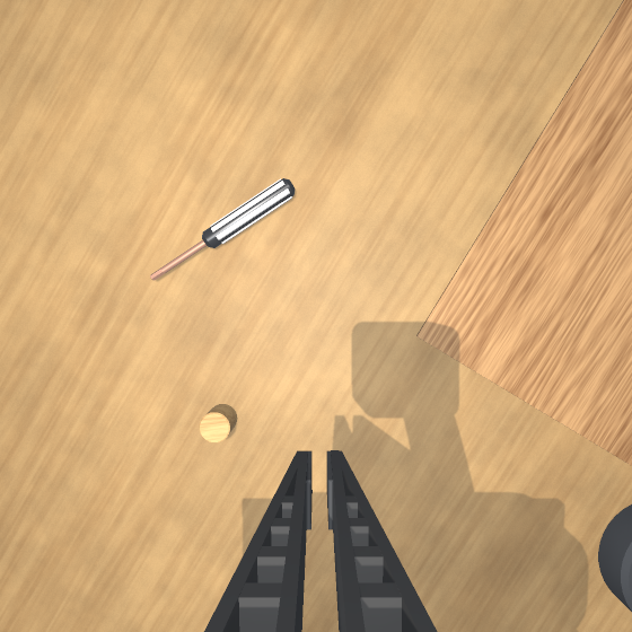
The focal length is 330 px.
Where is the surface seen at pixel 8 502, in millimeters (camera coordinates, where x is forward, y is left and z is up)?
(261, 243, -147)

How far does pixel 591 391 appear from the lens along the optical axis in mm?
249

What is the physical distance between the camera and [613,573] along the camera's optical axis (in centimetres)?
24.2

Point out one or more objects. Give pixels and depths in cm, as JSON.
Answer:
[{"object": "screwdriver", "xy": [237, 220], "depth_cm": 23.7}, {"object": "cylinder", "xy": [218, 423], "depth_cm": 23.4}]

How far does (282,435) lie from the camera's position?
0.255 m

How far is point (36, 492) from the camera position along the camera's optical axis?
10.24 inches

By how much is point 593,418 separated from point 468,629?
7.48 inches

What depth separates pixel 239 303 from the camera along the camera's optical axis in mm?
253

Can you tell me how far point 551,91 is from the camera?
244mm

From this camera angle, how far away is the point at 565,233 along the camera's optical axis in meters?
0.245

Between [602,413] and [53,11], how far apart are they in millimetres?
511

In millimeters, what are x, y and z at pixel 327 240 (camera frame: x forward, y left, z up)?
(250, -9, 57)

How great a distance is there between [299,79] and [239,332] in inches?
7.66

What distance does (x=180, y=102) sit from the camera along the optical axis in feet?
0.816

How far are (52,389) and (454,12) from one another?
416mm
